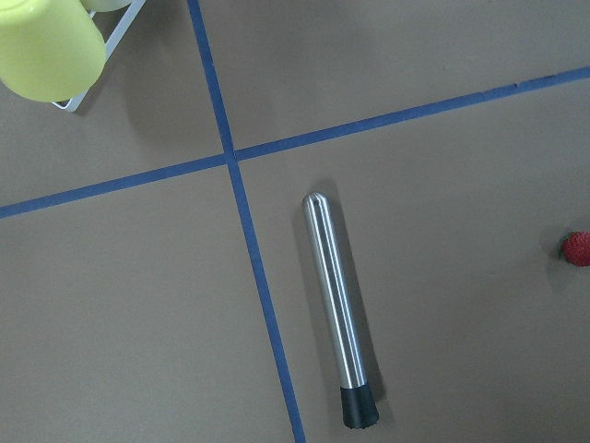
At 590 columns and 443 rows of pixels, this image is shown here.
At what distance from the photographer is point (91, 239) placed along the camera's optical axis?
0.387 metres

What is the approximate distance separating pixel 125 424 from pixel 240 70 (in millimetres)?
338

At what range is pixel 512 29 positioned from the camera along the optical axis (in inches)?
15.04

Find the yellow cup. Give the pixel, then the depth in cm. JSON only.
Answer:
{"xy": [42, 46], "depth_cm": 26.2}

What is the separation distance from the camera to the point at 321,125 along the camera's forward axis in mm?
384

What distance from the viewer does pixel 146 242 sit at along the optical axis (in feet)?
1.270

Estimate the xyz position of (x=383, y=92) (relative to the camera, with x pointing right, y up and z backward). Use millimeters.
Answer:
(78, 117, -383)

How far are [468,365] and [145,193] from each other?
334mm

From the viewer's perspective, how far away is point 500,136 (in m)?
0.386

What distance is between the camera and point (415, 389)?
0.395m

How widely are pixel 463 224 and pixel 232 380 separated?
9.98 inches

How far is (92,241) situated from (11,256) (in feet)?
0.247

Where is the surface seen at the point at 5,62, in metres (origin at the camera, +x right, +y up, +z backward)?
(-0.181, 0.101, -0.266)

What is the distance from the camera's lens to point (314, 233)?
0.377m

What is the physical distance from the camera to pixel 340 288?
1.235ft
